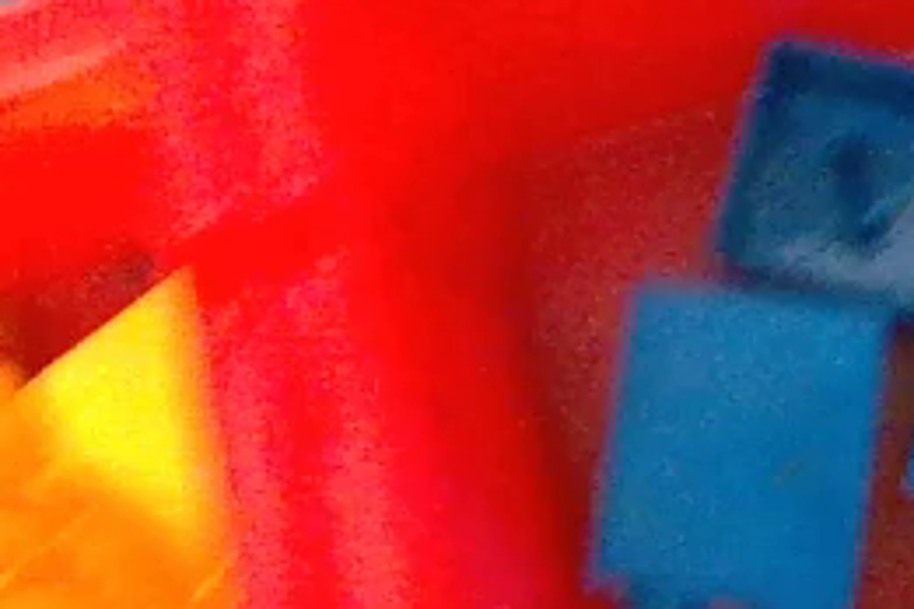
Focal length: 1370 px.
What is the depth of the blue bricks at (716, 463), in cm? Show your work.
Physical span ≈ 3.2 cm
Endpoints: (607, 450), (868, 483)
Span in the image = √((868 - 607)² + (483 - 450)²) = 263 px
Distance = focal length · physical span / span in the image = 1370 · 3.2 / 263 = 16.7 cm
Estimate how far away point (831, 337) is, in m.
0.167
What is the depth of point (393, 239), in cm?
14.6
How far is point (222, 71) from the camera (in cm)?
14.1
